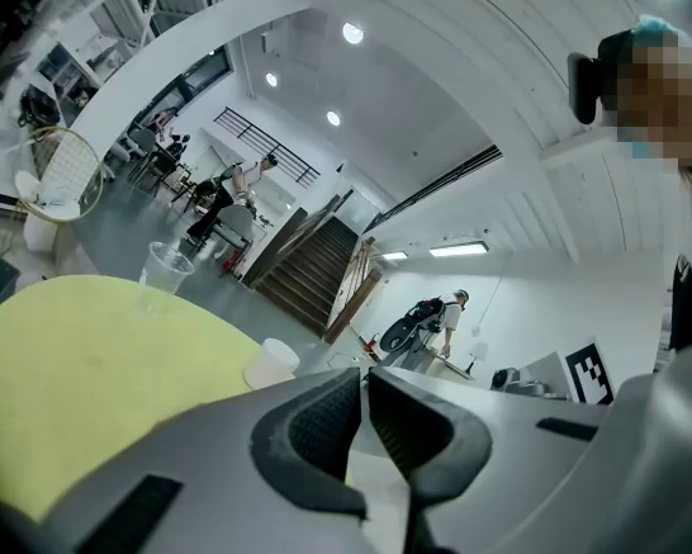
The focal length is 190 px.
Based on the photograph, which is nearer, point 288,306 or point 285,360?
point 285,360

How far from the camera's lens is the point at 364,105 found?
14.846 feet

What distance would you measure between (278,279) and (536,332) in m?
3.34

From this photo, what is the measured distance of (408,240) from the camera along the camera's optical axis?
4077mm

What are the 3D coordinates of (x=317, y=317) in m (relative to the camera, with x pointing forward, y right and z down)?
(2.845, -0.434, 0.612)

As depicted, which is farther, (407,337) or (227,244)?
(227,244)

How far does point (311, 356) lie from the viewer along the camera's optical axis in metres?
1.87

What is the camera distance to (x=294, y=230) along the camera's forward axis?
256.6 cm

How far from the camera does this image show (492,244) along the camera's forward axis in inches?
92.94

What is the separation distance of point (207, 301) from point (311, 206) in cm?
201.1

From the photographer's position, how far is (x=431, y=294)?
3.31 m

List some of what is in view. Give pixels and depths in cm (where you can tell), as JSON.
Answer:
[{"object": "clear plastic cup", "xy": [162, 270]}, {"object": "white mug", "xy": [273, 359], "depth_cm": 33.8}, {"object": "table", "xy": [85, 372]}]

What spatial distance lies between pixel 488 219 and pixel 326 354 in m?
2.70

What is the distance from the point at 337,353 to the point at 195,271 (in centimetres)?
195.2

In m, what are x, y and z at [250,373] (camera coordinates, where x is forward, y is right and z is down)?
(0.337, -0.191, 0.189)

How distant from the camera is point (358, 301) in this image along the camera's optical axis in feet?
8.68

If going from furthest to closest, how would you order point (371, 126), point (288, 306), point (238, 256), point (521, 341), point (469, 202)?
point (371, 126), point (288, 306), point (238, 256), point (469, 202), point (521, 341)

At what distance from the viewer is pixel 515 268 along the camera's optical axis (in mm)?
1996
